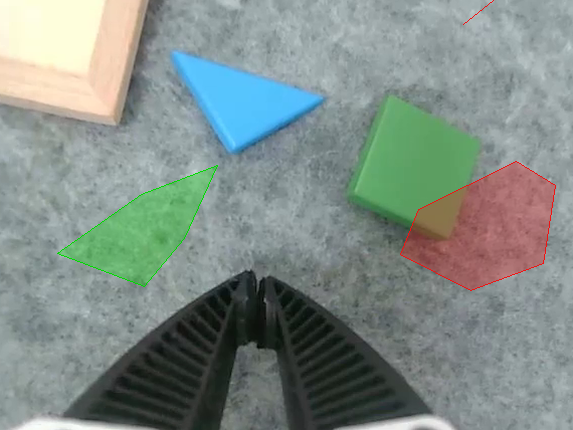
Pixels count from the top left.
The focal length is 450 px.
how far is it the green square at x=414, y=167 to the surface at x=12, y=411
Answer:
134 millimetres
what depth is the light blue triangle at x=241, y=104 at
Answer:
136 millimetres
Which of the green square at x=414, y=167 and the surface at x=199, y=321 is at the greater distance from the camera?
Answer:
the green square at x=414, y=167
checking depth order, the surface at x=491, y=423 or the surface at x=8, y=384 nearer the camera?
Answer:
the surface at x=8, y=384
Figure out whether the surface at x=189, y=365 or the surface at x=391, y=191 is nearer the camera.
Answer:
the surface at x=189, y=365
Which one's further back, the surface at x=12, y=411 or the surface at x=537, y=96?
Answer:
the surface at x=537, y=96
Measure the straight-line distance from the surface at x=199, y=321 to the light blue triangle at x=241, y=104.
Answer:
66 millimetres
